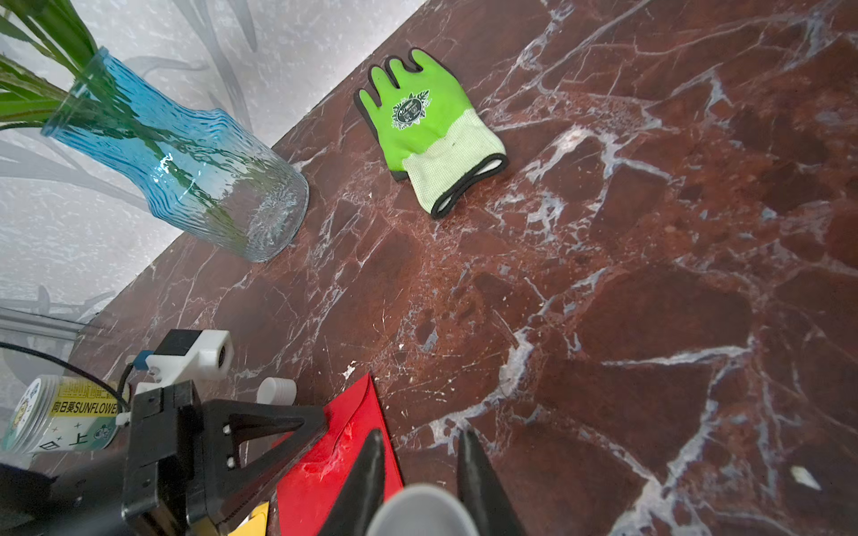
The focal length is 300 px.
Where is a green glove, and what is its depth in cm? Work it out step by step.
Location: (442, 149)
Edge pixels: (385, 158), (467, 98)
Size in the image = sqrt((467 - 385)^2 + (158 - 98)^2) = 102 px
Physical size ≈ 9.1 cm
Depth = focal length * physical size / size in the image = 300 * 9.1 / 102 = 26.8 cm
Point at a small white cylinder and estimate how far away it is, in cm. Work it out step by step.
Location: (278, 389)
Edge pixels: (257, 389), (295, 392)
Size in the image = sqrt((295 - 257)^2 + (392 - 389)^2) = 38 px
Physical size ≈ 3.1 cm
Depth = focal length * physical size / size in the image = 300 * 3.1 / 38 = 24.5 cm
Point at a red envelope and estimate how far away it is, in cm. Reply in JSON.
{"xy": [311, 484], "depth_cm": 22.1}
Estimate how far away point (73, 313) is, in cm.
66.0
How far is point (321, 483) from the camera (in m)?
0.218
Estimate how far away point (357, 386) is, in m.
0.235
